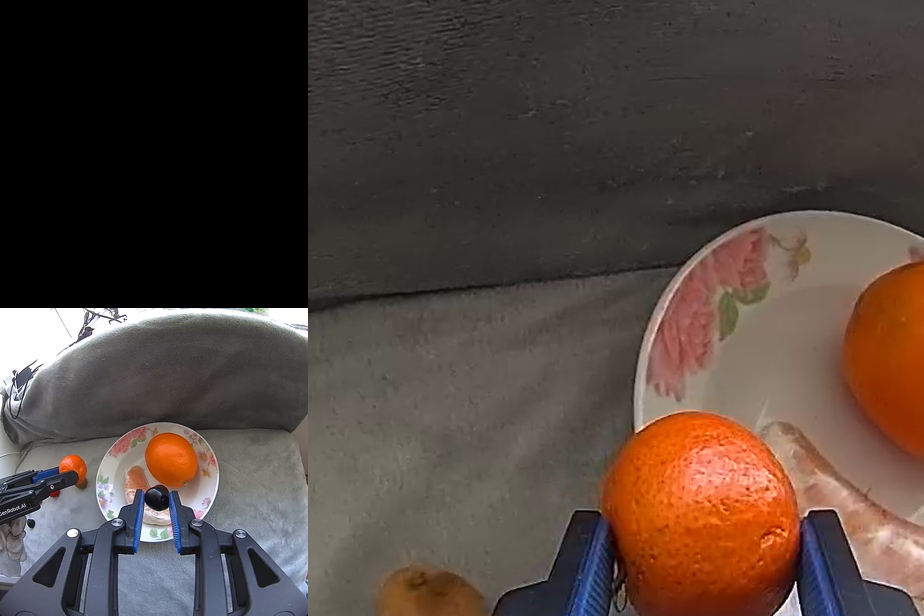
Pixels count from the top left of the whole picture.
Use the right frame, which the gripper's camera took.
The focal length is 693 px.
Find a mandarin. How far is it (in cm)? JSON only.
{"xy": [703, 520], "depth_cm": 10.7}
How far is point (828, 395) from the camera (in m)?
0.243
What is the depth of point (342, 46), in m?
0.114
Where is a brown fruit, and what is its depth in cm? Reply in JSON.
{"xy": [428, 611], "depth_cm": 14.9}
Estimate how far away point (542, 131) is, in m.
0.174
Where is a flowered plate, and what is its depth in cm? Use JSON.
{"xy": [691, 308], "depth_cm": 21.4}
